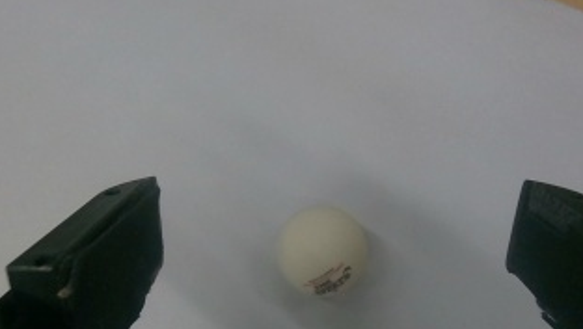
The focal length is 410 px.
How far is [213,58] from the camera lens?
10.37 inches

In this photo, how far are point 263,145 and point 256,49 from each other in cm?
7.5

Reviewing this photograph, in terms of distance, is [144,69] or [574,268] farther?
[144,69]

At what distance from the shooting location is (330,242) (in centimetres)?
16.4

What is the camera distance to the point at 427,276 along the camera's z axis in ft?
0.64

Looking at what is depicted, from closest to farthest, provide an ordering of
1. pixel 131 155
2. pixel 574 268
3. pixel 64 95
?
pixel 574 268
pixel 131 155
pixel 64 95

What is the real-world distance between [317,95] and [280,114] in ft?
0.09

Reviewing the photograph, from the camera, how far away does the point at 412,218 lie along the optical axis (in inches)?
8.26

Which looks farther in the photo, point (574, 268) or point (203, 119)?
point (203, 119)

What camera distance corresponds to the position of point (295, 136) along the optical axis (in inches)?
9.21

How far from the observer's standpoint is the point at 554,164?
22.6 cm

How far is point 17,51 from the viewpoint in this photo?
0.27m

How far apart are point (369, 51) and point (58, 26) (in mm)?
210

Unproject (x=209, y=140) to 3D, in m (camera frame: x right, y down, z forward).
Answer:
(-0.047, -0.014, 0.233)

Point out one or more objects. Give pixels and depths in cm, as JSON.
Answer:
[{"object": "small white ball", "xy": [323, 251], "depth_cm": 16.4}]

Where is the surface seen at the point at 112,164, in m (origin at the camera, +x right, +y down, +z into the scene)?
(-0.099, 0.000, 0.224)

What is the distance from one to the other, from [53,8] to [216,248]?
21.6 centimetres

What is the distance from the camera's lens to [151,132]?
0.23 m
